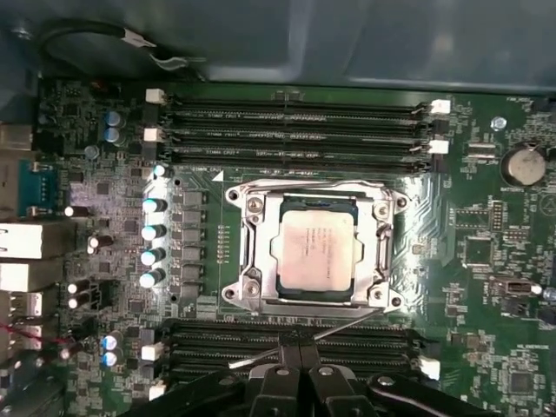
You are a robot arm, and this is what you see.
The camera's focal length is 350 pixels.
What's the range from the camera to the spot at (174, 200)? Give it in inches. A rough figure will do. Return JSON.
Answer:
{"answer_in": 8}
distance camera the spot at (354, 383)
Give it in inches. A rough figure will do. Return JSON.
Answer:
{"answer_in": 4}
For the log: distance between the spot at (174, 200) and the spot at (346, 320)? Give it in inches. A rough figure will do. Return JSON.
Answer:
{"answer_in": 5}
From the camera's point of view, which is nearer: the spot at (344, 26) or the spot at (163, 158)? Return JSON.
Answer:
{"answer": "spot at (344, 26)"}
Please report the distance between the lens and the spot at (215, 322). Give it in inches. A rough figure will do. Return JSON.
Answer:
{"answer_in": 8}
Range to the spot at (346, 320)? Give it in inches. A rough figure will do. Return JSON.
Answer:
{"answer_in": 8}
